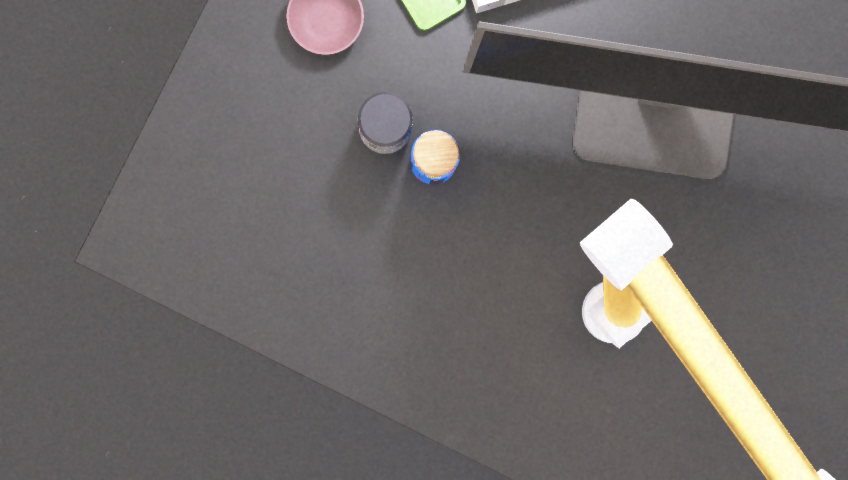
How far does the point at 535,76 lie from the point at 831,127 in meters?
0.408

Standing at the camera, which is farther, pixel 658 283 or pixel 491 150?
pixel 491 150

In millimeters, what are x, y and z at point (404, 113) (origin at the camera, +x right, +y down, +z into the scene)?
(-26, -169, 2132)

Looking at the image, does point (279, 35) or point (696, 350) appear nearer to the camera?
point (696, 350)

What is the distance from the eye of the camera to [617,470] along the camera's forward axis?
223.0cm

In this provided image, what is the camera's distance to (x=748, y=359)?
7.351 feet

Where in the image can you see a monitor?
[660, 95]

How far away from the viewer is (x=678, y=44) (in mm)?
2256

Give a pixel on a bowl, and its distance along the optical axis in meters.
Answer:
[325, 24], 2.241 meters

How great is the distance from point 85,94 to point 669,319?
1.517m

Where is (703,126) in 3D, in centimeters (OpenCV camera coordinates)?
(39.4, -16.0, 224.2)

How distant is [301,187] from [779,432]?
2.576 feet

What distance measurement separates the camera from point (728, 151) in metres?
2.243

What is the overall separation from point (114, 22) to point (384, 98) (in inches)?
37.14

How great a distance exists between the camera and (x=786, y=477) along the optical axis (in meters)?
1.793

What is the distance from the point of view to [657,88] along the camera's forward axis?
2.023 meters

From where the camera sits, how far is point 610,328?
2.107 m

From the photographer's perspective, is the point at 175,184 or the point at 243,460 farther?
the point at 243,460

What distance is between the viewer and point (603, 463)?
2.230 metres
